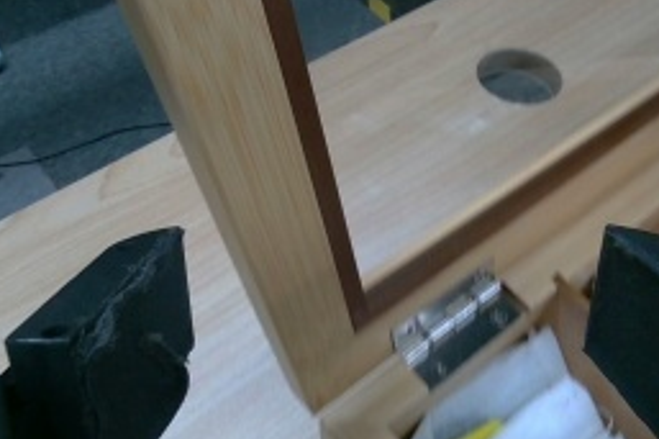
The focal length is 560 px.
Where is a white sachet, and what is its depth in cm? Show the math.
Location: (524, 370)
Endpoints: (473, 381), (503, 420)
Size in the image = sqrt((503 - 473)^2 + (420 - 381)^2) = 49 px
Physical size ≈ 1.5 cm
Distance from the camera = focal length * physical size / size in the image = 560 * 1.5 / 49 = 17.1 cm
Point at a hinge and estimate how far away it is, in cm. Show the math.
Location: (439, 337)
Endpoints: (437, 302), (476, 350)
Size in the image = sqrt((476 - 437)^2 + (350 - 302)^2) = 62 px
Physical size ≈ 1.7 cm
Distance from the camera = focal length * physical size / size in the image = 560 * 1.7 / 62 = 15.4 cm
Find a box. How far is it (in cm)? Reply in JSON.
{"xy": [393, 183], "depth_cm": 27.9}
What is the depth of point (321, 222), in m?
0.113
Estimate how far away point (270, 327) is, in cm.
12.3
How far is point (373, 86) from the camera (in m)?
0.318
